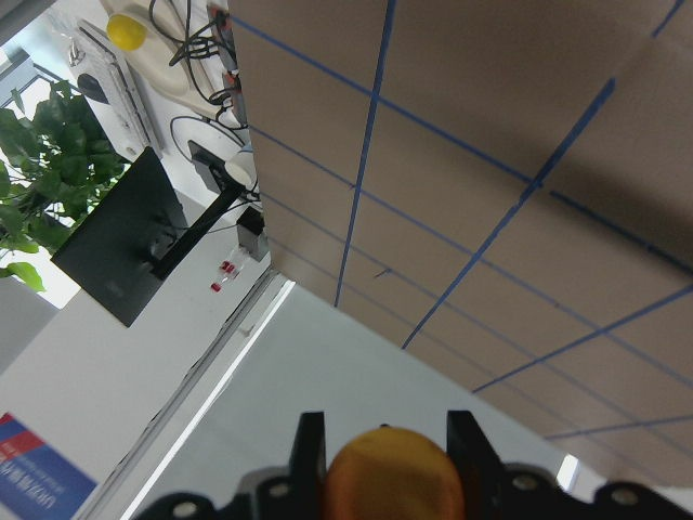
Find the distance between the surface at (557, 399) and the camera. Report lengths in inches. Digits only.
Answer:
47.0
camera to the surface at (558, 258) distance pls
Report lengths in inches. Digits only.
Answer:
29.3
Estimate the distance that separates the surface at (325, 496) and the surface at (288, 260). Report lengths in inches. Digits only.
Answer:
52.4
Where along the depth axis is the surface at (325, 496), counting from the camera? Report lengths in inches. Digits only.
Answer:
5.3
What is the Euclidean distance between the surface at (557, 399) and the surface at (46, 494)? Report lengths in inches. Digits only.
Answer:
88.5
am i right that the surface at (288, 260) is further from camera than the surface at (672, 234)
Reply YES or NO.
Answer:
YES
